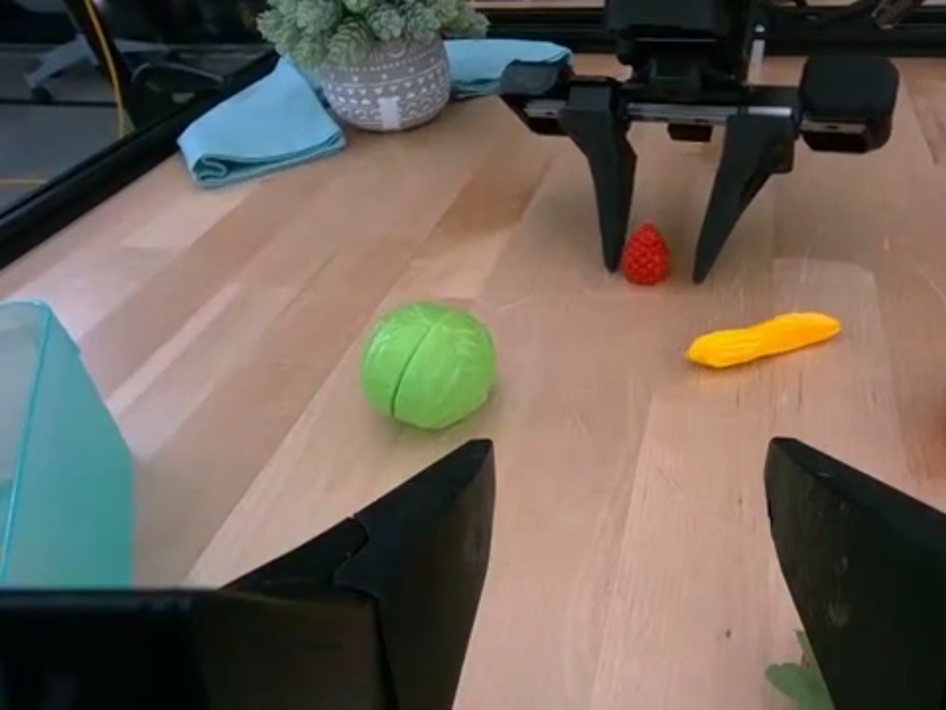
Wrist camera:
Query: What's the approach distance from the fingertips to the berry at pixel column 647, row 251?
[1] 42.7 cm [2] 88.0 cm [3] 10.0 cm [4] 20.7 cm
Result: [4]
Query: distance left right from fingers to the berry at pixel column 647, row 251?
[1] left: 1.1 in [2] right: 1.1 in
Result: [2]
